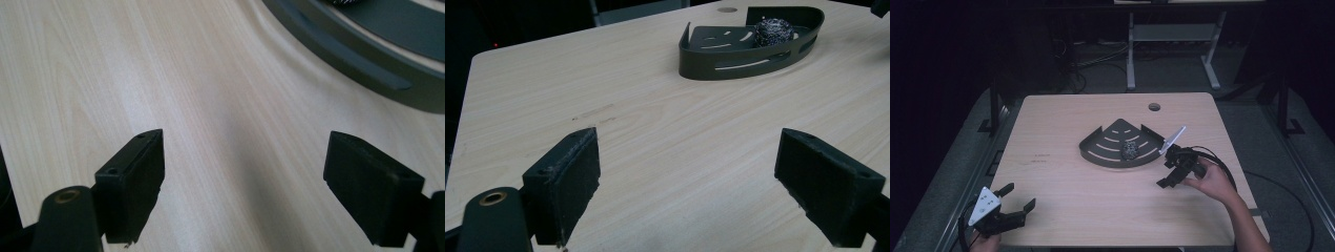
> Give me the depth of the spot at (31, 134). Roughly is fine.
The camera is 18 cm from the spot at (31, 134).
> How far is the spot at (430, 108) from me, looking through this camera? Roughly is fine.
About 14 cm from the camera.
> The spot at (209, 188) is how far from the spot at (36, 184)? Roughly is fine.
Around 14 cm, point to point.
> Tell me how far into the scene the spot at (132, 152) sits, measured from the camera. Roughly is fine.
Its depth is about 8 cm.
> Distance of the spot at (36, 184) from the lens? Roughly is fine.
The camera is 17 cm from the spot at (36, 184).
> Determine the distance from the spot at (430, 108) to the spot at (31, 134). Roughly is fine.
Close to 28 cm.
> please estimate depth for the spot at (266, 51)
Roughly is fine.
Around 16 cm.
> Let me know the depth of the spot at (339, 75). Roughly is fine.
That's 15 cm.
